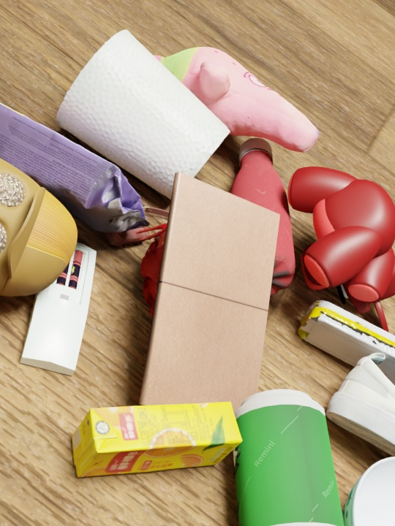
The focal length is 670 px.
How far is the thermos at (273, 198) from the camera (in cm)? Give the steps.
Edges: (241, 144), (290, 283)
True size across the line of sight ≈ 17.7 cm
Size in the image = √((290 - 241)² + (283 - 144)²) = 147 px
Distance = focal length × true size / size in the image = 670 × 17.7 / 147 = 80.7 cm
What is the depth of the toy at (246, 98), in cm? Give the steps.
Edges: (176, 52), (303, 152)
True size across the line of sight ≈ 20.0 cm
Size in the image = √((303 - 176)² + (152 - 52)²) = 162 px
Distance = focal length × true size / size in the image = 670 × 20.0 / 162 = 82.7 cm
